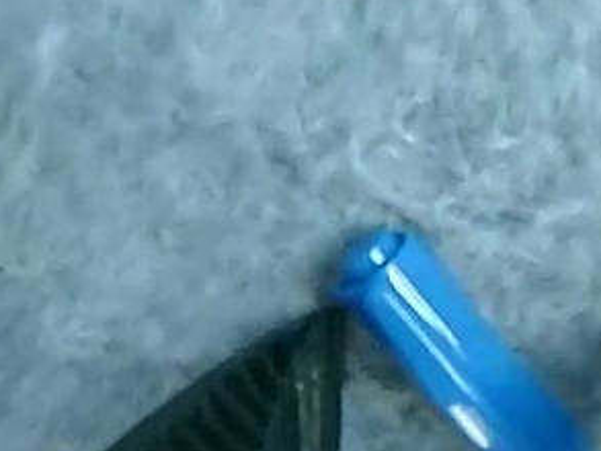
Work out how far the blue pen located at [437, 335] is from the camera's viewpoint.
4.2 inches
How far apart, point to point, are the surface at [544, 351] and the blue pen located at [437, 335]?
0.8 inches
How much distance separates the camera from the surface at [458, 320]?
4.3 inches
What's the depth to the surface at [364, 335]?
4.7 inches
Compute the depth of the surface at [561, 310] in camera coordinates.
4.6 inches
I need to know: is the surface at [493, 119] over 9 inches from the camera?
nope
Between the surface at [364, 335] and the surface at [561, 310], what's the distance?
1.0 inches
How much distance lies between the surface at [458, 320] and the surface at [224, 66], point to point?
1.6 inches
